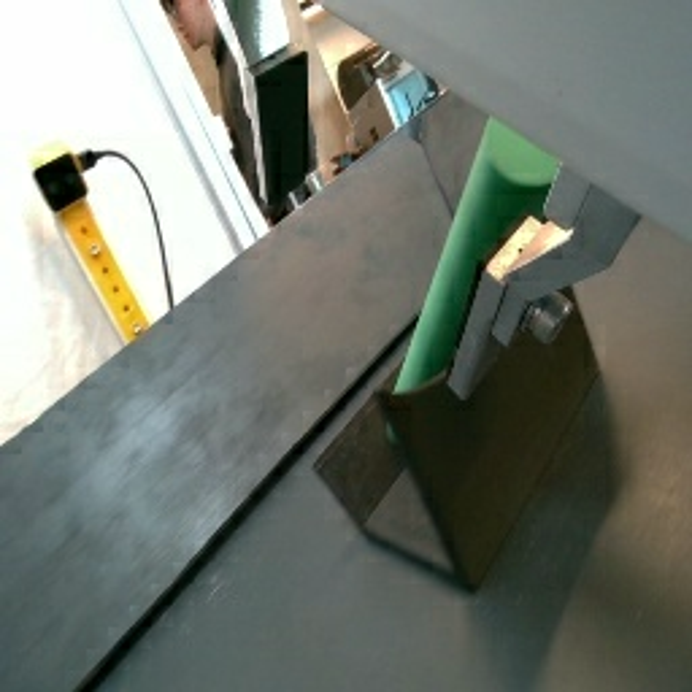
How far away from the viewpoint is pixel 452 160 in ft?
1.80

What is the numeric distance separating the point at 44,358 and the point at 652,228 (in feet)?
1.93

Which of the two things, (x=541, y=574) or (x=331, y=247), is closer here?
(x=541, y=574)

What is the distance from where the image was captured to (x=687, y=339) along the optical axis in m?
0.20

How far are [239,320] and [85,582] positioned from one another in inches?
8.75

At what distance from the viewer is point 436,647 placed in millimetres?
161

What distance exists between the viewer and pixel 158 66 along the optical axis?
53.8 cm

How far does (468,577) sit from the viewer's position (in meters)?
0.17

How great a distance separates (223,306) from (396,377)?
25.1cm

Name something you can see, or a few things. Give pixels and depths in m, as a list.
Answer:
- yellow power strip [95, 231]: 0.486 m

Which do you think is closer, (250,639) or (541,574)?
(541,574)

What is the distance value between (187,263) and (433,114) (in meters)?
0.38

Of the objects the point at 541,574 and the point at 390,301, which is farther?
the point at 390,301

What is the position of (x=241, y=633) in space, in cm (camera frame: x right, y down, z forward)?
(-5.5, 12.2, 24.1)

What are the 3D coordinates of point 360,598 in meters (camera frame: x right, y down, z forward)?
(0.011, 0.091, 0.204)

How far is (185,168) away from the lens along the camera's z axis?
562mm

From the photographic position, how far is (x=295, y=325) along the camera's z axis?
0.45 meters

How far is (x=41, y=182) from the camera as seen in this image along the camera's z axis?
1.431 feet
